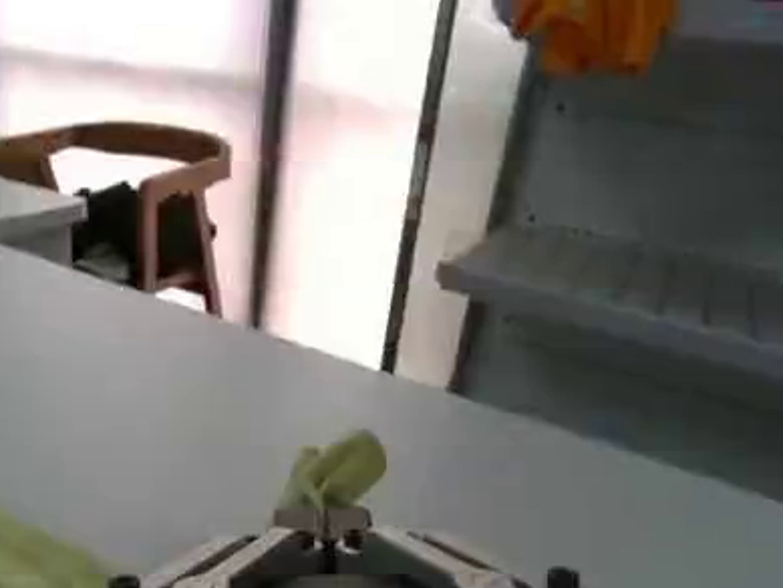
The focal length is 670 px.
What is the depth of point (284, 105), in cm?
171.3
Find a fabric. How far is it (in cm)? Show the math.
Location: (600, 31)
Opposite edges: (518, 34), (663, 34)
Span in the image = 663 - 518 = 145 px
Physical span ≈ 16.5 cm
Depth = focal length * physical span / span in the image = 670 * 16.5 / 145 = 76.2 cm
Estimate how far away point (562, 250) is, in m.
1.11
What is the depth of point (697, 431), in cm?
120.4
